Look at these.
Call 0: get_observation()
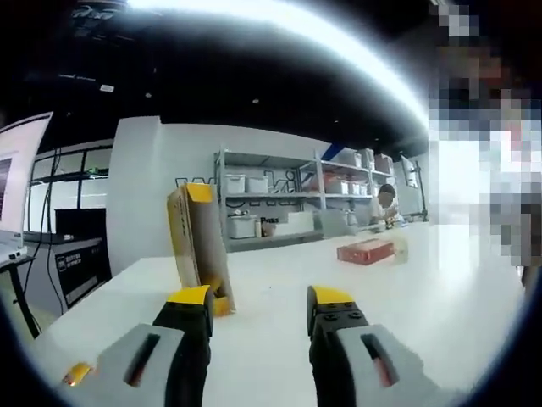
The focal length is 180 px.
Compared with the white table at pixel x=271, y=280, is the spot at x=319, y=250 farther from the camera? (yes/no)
yes

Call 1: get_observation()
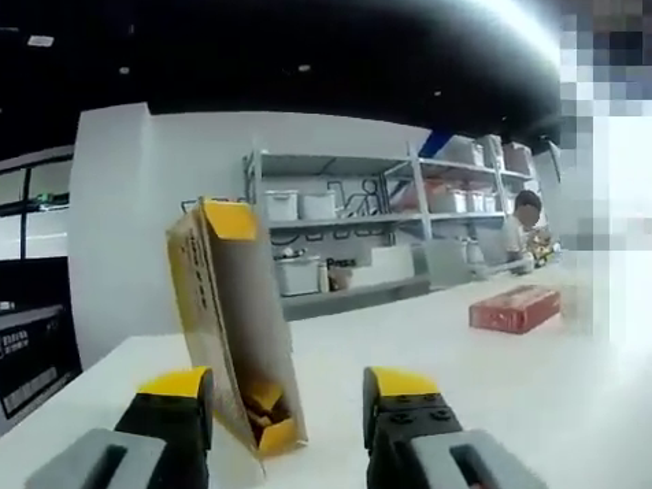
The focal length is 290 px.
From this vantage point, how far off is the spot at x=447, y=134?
around 11.3 feet

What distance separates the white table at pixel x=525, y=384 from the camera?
around 0.9 feet

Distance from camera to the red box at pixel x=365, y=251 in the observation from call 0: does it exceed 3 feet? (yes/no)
no

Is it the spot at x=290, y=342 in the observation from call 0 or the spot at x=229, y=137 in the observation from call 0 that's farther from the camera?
the spot at x=229, y=137 in the observation from call 0

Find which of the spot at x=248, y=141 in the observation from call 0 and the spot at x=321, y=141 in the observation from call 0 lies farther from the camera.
the spot at x=321, y=141 in the observation from call 0

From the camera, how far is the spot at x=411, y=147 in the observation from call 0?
around 11.5 feet

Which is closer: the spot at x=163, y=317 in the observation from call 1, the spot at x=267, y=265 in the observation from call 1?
the spot at x=267, y=265 in the observation from call 1

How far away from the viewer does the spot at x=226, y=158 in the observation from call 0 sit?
around 7.6 feet

